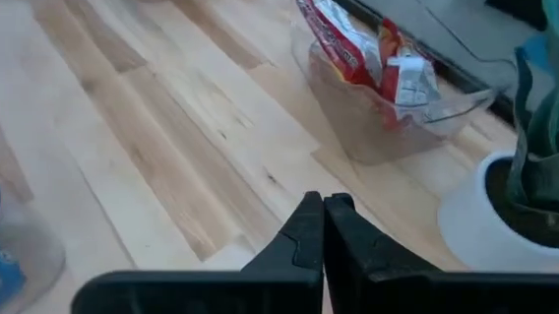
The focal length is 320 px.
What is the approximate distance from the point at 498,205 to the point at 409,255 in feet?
0.822

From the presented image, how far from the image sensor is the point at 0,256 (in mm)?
261

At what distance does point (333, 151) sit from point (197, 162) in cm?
14.6

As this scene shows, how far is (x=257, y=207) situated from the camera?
0.309m

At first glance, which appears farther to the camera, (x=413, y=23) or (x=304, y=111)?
(x=413, y=23)

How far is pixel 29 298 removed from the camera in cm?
25.5

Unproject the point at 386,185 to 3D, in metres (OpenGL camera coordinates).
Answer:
(0.111, -0.030, -0.328)

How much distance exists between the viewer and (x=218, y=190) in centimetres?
31.8

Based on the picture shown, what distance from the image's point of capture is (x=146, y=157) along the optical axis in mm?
335

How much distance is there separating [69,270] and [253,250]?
0.153 m

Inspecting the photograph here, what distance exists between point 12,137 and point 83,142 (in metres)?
0.073

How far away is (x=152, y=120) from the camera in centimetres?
36.2

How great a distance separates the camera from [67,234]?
0.285 meters

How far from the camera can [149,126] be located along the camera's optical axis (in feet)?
1.173

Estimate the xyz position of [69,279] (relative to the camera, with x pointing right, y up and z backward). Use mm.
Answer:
(-172, -100, -265)

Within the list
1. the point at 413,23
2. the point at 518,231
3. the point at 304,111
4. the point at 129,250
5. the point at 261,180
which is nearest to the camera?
the point at 518,231

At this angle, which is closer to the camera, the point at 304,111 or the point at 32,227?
the point at 32,227

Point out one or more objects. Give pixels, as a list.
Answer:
- curved clear tub (436, 120)
